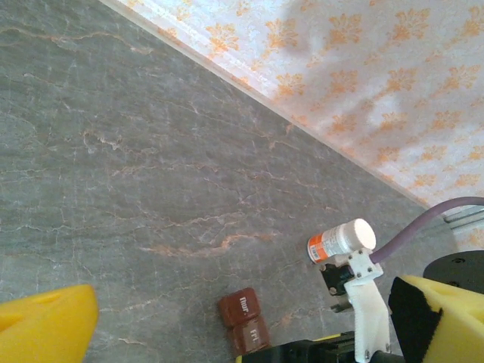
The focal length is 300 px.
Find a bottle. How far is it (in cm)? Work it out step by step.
Position in the image: (352, 236)
Edge pixels: (307, 248), (373, 231)
Span in the image = sqrt((373 - 307)^2 + (248 - 231)^2) = 68 px
Physical span ≈ 9.0 cm
Depth = focal length * physical span / span in the image = 300 * 9.0 / 68 = 39.7 cm
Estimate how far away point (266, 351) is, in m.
0.208
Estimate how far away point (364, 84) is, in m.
0.522
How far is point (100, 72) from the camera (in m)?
0.354
